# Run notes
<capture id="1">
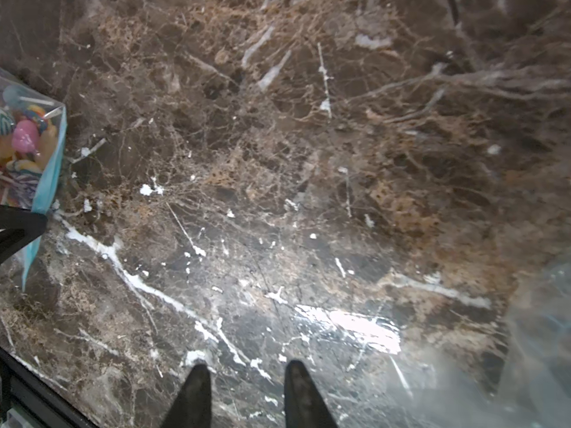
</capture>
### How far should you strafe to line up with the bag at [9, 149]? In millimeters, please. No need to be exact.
192 millimeters to the left.

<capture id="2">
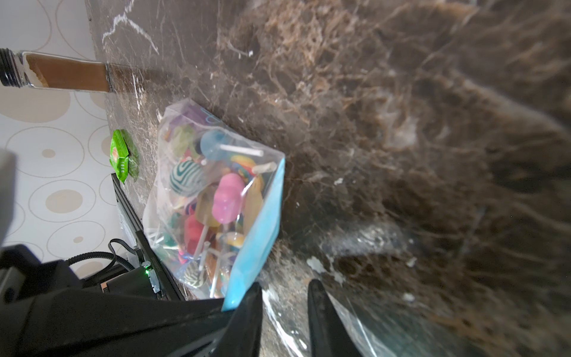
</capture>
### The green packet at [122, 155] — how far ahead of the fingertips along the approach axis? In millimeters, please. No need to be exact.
The green packet at [122, 155]: 243 millimeters.

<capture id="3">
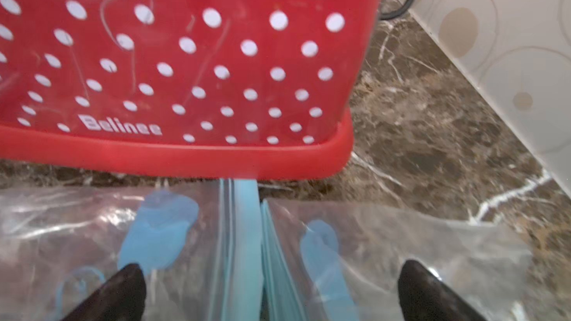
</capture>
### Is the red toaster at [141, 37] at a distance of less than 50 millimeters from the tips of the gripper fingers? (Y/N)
N

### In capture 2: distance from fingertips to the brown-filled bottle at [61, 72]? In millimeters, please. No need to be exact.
About 402 millimeters from the brown-filled bottle at [61, 72].

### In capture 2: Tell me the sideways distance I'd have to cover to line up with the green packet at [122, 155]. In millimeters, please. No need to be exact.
It comes to 268 millimeters to the left.

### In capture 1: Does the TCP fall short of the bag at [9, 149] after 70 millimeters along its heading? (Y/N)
Y

